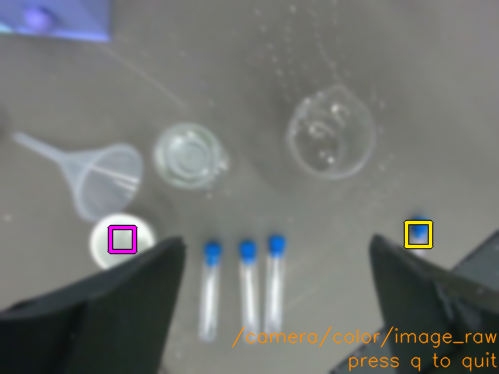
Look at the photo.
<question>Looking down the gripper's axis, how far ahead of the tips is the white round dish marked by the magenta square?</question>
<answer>5.6 centimetres.</answer>
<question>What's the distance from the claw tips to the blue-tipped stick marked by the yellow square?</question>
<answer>19.0 centimetres.</answer>
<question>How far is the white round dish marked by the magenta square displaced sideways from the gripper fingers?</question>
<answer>Left 11.7 centimetres.</answer>
